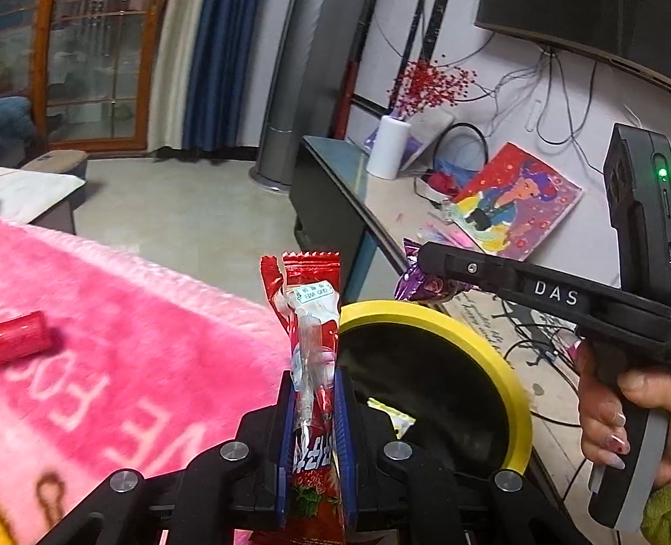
Estimate the distance from the camera to pixel (385,116). I need it in centimeters. Return JSON.
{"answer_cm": 103.5}
How far off is pixel (573,378) from whoever took this picture, in centimeters? Return JSON.
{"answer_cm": 53.7}
need distance pixel (93,34) to pixel (501,19)
I need it in centimeters. Return JSON.
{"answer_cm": 223.9}
How far into the scene is pixel (93,34), counting from the camera, in centimeters? Return JSON.
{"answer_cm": 148.4}
Tell me the depth offset from pixel (501,19) to pixel (400,162). I need it in centimeters. Return JSON.
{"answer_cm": 34.2}
Estimate the distance from the camera to pixel (248,196). I need it in centimeters. Return JSON.
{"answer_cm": 178.0}
Work out how far pixel (522,67) is from the camera's viewpoint. I need it in centimeters. Return JSON.
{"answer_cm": 81.9}
